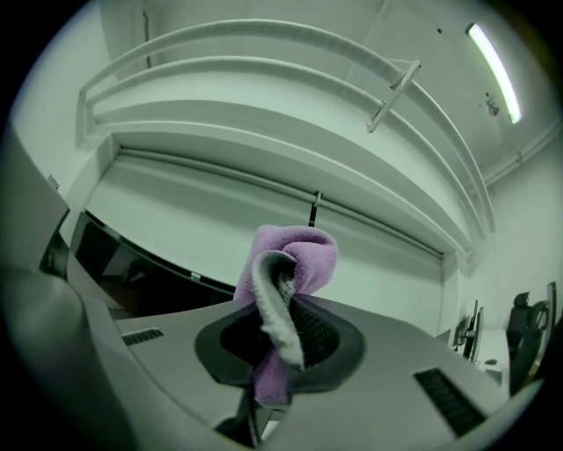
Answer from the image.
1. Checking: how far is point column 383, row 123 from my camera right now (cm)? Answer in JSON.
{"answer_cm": 50.6}
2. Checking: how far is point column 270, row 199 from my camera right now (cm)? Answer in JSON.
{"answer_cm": 79.7}
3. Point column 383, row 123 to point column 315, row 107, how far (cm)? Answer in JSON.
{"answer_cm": 40.5}
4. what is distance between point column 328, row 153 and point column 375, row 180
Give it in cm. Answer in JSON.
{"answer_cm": 40.3}
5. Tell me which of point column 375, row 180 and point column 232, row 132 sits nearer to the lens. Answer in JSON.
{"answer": "point column 232, row 132"}
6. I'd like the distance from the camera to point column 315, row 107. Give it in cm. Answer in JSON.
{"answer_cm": 63.6}
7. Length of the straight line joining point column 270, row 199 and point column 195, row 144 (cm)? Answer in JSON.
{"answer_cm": 58.3}
